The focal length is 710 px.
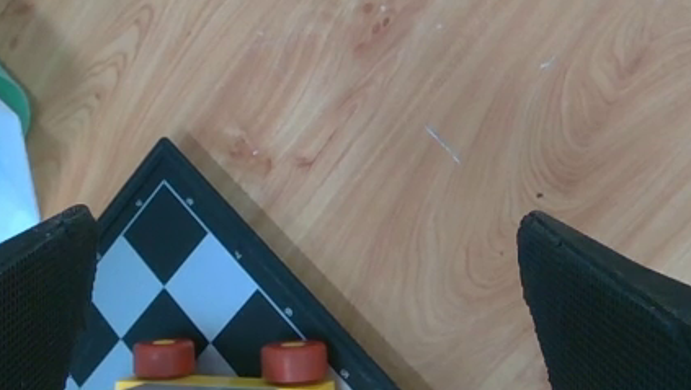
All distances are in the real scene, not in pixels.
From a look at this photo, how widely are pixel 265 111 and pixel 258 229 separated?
0.187 feet

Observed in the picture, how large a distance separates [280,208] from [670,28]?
0.184m

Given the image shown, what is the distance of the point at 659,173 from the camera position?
0.280 m

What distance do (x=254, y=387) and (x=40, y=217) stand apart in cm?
18.1

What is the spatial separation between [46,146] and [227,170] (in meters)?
0.119

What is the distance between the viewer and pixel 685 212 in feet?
0.908

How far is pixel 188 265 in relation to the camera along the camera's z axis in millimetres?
330

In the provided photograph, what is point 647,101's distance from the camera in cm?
28.2

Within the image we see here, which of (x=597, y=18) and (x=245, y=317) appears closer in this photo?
(x=597, y=18)

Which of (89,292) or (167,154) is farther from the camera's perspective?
(167,154)

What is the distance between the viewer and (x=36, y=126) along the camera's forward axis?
15.41 inches

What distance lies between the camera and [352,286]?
323 millimetres

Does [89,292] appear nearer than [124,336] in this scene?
Yes

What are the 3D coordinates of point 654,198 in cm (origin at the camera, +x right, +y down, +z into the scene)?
(11.9, 0.1, 28.1)

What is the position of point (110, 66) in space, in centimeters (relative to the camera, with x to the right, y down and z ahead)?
(-12.9, -7.0, 37.4)

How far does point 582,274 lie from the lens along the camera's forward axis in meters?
0.117

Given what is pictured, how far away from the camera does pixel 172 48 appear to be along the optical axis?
1.184ft

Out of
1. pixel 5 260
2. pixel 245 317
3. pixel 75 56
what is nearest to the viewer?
pixel 5 260

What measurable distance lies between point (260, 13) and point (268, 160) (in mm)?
73

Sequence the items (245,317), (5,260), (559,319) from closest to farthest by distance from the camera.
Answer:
(5,260) < (559,319) < (245,317)

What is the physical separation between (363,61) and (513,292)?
12.1 cm

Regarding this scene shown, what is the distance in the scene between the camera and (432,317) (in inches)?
12.23

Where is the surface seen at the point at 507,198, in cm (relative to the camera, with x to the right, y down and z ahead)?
(6.7, 0.1, 30.0)
